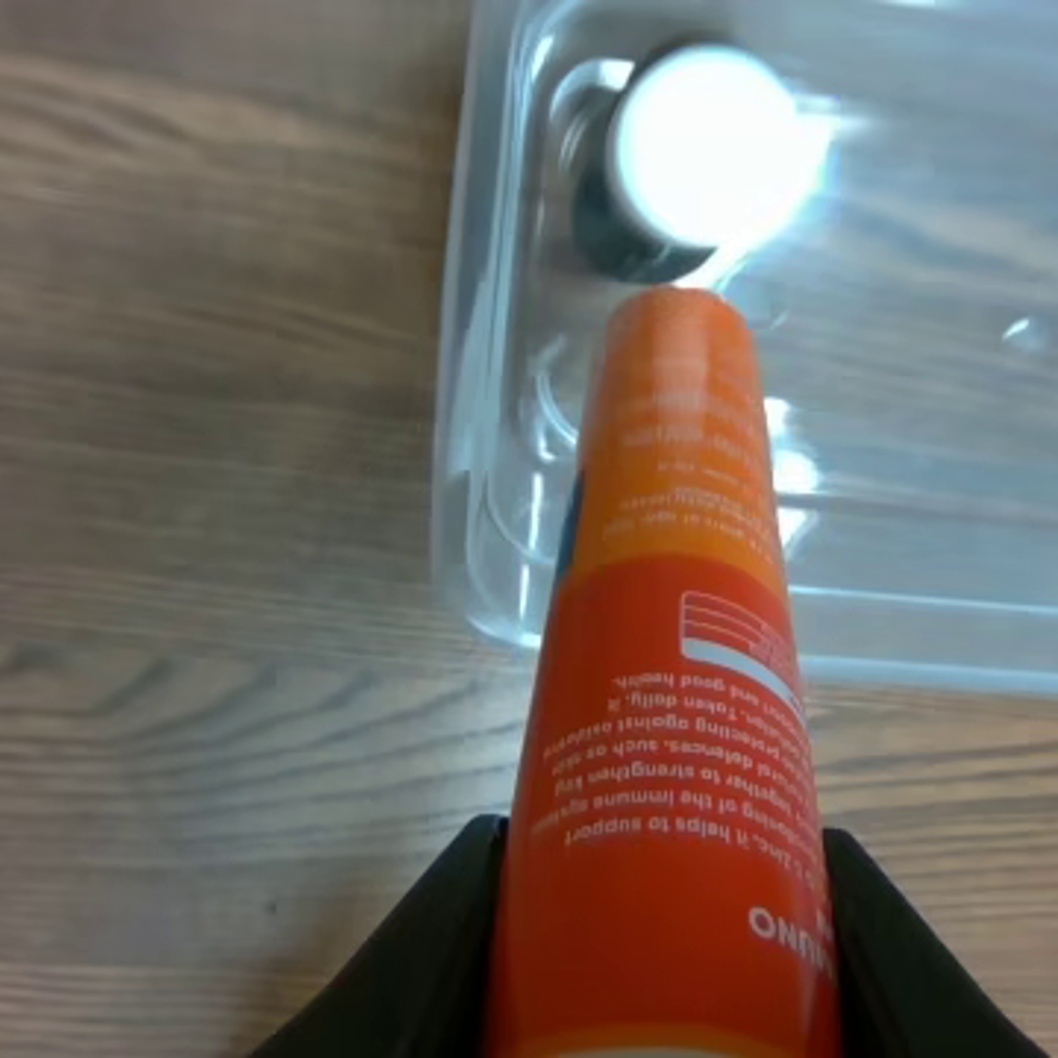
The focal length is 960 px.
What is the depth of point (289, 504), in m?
0.275
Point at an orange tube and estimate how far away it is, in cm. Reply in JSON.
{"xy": [662, 921], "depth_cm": 6.8}
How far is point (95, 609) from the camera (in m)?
0.279
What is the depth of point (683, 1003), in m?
0.063
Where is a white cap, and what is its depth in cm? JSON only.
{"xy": [715, 160], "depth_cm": 14.6}
